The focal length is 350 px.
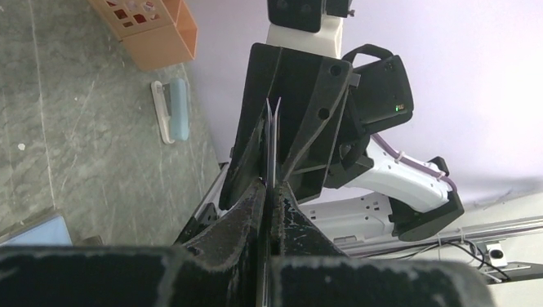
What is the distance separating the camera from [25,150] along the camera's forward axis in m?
0.33

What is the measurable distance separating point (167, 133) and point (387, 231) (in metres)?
0.39

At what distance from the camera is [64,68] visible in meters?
0.40

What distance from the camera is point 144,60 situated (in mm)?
551

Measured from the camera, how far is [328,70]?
24.2cm

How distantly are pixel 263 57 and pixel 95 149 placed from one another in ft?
0.90

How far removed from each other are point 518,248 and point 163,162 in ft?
3.08

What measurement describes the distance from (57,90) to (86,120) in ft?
0.16

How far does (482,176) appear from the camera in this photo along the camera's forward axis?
844mm

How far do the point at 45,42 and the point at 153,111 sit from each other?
0.694 ft

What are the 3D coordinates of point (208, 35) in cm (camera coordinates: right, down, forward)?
(-14.1, -26.7, 79.6)

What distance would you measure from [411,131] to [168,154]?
1.829 feet

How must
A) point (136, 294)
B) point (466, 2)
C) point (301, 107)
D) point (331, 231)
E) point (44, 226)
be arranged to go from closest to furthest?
point (136, 294) → point (301, 107) → point (44, 226) → point (331, 231) → point (466, 2)

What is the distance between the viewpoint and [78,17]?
438mm

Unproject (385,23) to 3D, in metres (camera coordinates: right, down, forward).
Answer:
(0.247, -0.281, 0.738)

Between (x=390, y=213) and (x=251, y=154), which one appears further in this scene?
(x=390, y=213)

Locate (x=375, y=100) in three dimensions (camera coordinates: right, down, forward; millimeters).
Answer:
(96, -50, 321)

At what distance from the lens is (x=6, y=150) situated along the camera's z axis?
0.31m

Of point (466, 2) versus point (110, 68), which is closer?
point (110, 68)

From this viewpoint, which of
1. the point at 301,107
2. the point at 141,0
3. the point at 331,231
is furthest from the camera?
the point at 331,231

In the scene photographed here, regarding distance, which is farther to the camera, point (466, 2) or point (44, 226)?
point (466, 2)

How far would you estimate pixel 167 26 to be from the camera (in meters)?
0.50

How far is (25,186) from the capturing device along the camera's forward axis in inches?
12.78
